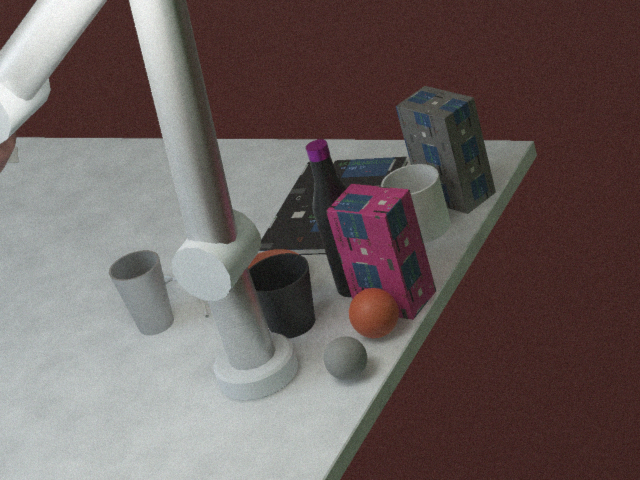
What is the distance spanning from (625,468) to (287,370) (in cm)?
130.9

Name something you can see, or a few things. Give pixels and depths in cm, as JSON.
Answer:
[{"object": "box", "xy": [448, 144], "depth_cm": 227.8}, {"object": "ball", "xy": [373, 313], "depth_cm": 209.1}]

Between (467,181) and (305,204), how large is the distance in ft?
0.911

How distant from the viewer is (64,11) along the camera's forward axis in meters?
1.812

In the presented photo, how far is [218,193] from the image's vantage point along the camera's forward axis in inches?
76.84

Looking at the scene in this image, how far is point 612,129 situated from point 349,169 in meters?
1.949

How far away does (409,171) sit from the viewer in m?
2.331

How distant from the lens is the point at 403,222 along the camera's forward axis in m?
2.101

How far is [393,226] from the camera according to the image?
2.081m

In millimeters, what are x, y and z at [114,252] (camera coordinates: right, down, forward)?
(-322, 20, 2509)

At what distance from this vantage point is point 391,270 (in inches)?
83.19

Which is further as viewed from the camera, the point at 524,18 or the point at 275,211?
the point at 524,18

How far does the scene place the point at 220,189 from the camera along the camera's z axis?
6.407 feet

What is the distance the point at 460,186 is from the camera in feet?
7.582

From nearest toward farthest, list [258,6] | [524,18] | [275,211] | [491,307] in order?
[275,211], [491,307], [524,18], [258,6]

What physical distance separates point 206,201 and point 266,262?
0.907 feet

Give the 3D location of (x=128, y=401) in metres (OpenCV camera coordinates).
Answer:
(-0.259, 0.218, 2.158)

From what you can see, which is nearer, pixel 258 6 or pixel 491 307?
pixel 491 307
